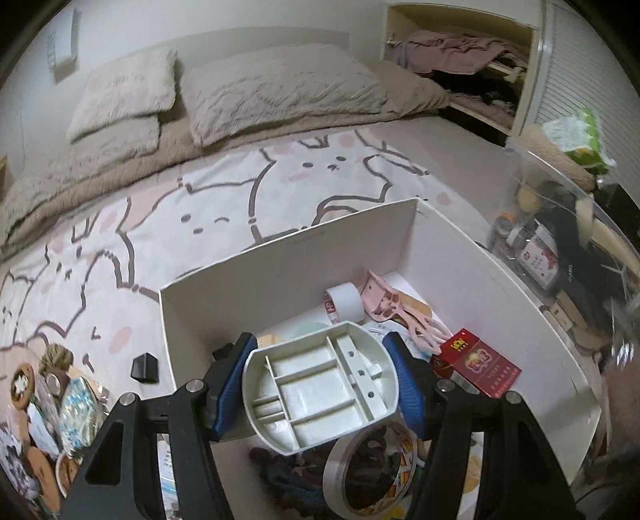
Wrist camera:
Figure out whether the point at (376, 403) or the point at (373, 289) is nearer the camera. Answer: Going with the point at (376, 403).
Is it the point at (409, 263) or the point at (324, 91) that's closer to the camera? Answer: The point at (409, 263).
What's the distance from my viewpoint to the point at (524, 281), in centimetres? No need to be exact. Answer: Roughly 32 cm from the viewpoint.
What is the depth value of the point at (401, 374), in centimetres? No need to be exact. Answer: 9 cm, roughly.
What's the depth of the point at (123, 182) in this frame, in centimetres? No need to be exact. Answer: It's about 46 cm away.
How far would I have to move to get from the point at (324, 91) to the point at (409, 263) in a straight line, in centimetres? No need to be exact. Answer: Approximately 65 cm.
